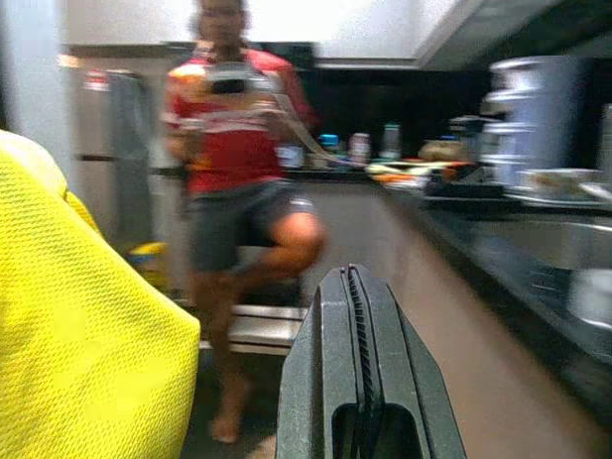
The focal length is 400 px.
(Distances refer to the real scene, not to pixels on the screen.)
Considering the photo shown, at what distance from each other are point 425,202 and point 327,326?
0.861 meters

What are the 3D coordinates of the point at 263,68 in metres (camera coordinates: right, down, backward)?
(-0.126, -0.482, -1.199)

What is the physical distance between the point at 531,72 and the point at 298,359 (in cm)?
119.6

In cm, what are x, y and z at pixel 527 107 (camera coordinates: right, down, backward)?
(58.8, -32.4, -105.7)

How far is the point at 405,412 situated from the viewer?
0.067 meters

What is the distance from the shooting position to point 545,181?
965 millimetres

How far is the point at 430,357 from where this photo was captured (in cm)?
7.8

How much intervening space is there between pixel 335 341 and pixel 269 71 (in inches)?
48.65

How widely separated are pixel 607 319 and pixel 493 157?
0.973 meters

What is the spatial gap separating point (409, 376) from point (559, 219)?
1.023m

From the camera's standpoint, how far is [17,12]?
0.918 m

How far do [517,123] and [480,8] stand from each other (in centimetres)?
39.1

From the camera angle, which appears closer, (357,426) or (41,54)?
(357,426)

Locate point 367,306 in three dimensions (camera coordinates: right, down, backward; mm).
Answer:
(13, 16, -84)

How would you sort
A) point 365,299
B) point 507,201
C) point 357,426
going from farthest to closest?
1. point 507,201
2. point 365,299
3. point 357,426

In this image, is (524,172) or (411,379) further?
(524,172)

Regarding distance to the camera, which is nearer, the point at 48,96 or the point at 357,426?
the point at 357,426

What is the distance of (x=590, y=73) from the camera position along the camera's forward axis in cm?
101.9

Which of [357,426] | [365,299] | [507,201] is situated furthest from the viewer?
[507,201]

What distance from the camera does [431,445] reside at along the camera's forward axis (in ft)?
0.215

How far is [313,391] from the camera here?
2.64 inches

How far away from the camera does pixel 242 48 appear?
3.920 feet

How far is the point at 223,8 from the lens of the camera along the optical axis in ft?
3.688
